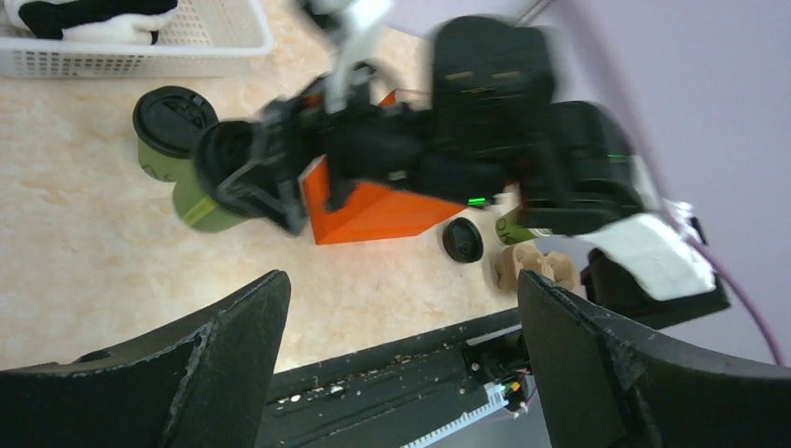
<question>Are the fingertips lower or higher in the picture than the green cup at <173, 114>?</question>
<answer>lower</answer>
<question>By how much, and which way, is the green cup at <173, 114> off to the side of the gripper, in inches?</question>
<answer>left: 10.2in</answer>
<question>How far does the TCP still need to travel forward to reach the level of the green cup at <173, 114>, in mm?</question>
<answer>307mm</answer>
